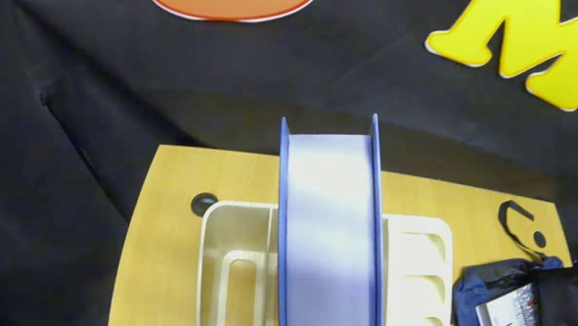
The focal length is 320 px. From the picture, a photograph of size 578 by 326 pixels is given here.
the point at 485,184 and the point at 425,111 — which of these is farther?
the point at 485,184

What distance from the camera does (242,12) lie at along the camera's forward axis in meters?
0.416

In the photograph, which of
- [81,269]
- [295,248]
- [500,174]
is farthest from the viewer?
[81,269]

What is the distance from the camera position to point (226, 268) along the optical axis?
502 mm

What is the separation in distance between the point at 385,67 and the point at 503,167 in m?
0.414

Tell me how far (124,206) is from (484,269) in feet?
3.401

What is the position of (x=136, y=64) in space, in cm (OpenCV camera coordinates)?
(-27.8, -21.5, 49.5)

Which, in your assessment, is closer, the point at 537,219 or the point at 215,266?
the point at 215,266

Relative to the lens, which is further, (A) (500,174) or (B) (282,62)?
(A) (500,174)

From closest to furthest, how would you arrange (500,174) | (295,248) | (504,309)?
(295,248) < (504,309) < (500,174)

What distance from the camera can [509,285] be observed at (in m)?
0.490

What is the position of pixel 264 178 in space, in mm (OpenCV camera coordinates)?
(-51, 36, 645)

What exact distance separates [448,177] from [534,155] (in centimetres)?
22.7

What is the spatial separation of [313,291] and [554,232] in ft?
3.087

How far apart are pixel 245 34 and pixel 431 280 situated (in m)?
0.500

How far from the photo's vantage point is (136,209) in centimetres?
55.8

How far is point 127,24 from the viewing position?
0.424 meters

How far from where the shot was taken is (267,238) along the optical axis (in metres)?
0.460

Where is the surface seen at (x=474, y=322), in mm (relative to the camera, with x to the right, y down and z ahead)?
(359, 340, 449)

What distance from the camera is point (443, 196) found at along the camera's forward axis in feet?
2.212

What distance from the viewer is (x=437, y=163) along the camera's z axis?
0.638 m

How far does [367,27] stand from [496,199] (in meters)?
0.611

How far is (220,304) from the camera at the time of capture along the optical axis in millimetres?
458
